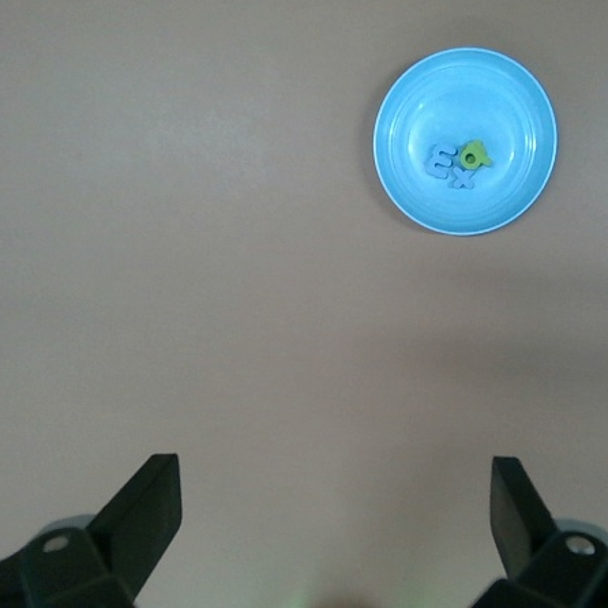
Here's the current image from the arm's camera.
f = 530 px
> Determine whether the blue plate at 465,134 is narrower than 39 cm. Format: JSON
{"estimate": true}
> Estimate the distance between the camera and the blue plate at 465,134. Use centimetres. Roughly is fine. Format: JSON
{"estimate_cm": 59}
